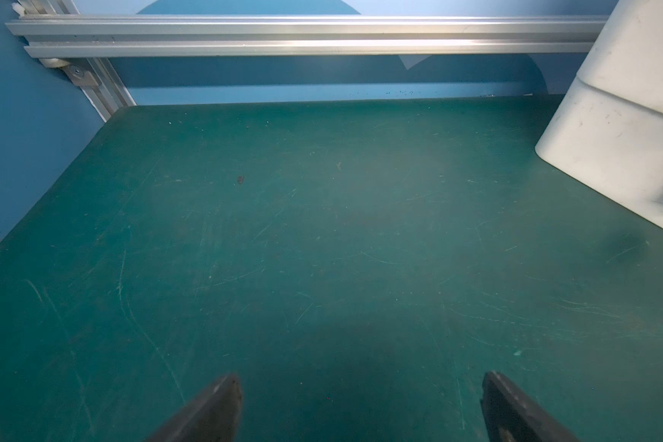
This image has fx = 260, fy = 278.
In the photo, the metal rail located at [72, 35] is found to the left of the gripper.
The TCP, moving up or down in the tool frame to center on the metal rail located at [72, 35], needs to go 137 millimetres up.
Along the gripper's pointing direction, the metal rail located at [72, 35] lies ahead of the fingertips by 261 millimetres.
